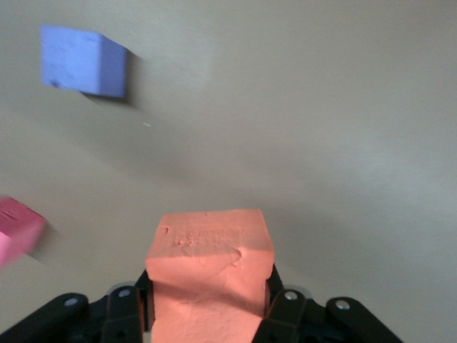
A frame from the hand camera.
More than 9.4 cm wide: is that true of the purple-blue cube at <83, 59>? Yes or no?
No.

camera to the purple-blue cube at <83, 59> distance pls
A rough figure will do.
~28 cm.

